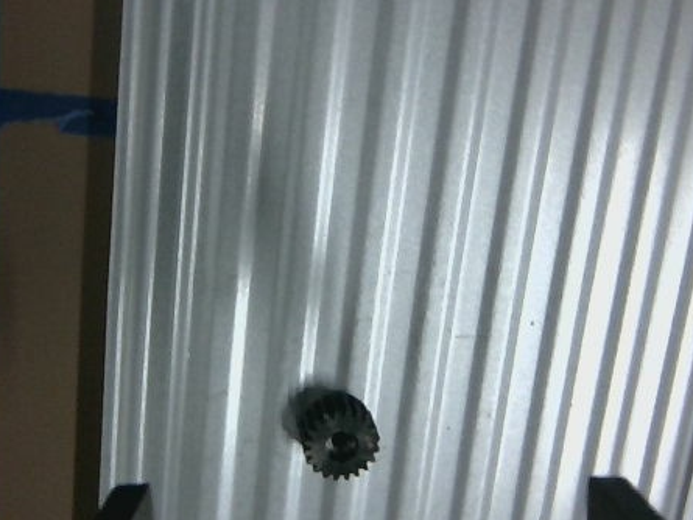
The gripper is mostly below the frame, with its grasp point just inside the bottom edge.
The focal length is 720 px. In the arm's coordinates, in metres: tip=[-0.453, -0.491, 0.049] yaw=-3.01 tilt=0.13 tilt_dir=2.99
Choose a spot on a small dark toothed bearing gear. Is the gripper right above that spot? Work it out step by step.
Small dark toothed bearing gear: pixel (337, 432)
Where the gripper would land: (336, 424)
Offset right in the picture ≈ 0.000 m
Offset up in the picture ≈ -0.002 m
Picture right, in the arm's axes = (cos(yaw), sin(yaw)) = (cos(-3.01), sin(-3.01)) = (-0.991, -0.131)
Picture up, in the arm's axes = (-sin(yaw), cos(yaw)) = (0.131, -0.991)
Move = offset right * picture right + offset up * picture up = 0.000 * (-0.991, -0.131) + (-0.002) * (0.131, -0.991) = (0.000, 0.002) m
Target = tip + move = (-0.453, -0.491) + (0.000, 0.002) = (-0.453, -0.489) m
Length of the move = sqrt(0.000^2 + 0.002^2) = 0.002 m
Lined up (within 0.02 m)? 0.002 < 0.02, so yes
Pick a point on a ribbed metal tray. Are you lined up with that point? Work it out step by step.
Ribbed metal tray: pixel (452, 115)
Where the gripper would land: (336, 424)
Offset right in the picture ≈ 0.034 m
Offset up in the picture ≈ 0.084 m
Picture right, in the arm's axes = (cos(yaw), sin(yaw)) = (cos(-3.01), sin(-3.01)) = (-0.991, -0.131)
Picture up, in the arm's axes = (-sin(yaw), cos(yaw)) = (0.131, -0.991)
Move = offset right * picture right + offset up * picture up = 0.034 * (-0.991, -0.131) + 0.084 * (0.131, -0.991) = (-0.023, -0.088) m
Target = tip + move = (-0.453, -0.491) + (-0.023, -0.088) = (-0.476, -0.579) m
Length of the move = sqrt((-0.023)^2 + (-0.088)^2) = 0.091 m
Lined up (within 0.02 m)? 0.091 >= 0.02, so no
